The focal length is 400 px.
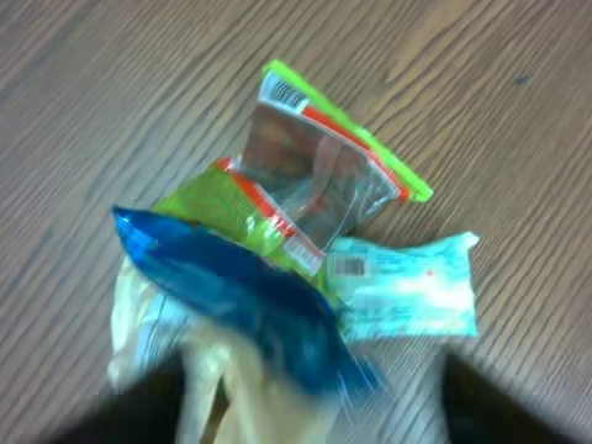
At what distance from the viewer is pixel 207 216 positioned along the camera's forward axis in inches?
10.75

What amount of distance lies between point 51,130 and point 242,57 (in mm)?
147

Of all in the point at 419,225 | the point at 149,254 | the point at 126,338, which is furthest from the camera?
the point at 419,225

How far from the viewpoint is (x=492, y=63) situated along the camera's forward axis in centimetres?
32.3

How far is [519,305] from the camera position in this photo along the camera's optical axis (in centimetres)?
31.5

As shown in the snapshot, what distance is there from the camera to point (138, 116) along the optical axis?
0.972 feet

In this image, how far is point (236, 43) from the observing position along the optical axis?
305 mm

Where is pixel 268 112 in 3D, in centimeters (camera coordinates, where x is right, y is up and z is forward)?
(-1.8, 7.1, 26.2)

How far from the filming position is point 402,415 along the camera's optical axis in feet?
0.999

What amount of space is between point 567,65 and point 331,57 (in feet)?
0.675

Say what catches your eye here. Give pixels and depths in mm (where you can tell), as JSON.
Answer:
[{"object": "green-edged clear packet", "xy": [316, 160]}, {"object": "shiny blue plastic packet", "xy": [244, 296], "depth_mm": 257}, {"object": "crinkled tan plastic bag", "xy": [143, 333], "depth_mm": 264}]

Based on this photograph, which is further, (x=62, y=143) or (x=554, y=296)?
(x=554, y=296)

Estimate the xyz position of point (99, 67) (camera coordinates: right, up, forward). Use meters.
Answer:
(-0.143, 0.113, 0.295)

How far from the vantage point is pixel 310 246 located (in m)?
0.256

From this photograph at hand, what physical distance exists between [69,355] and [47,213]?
10.1 centimetres

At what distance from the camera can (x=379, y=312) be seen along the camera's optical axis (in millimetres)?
281

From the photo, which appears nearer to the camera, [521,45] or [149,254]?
[149,254]

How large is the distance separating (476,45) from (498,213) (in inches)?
5.54
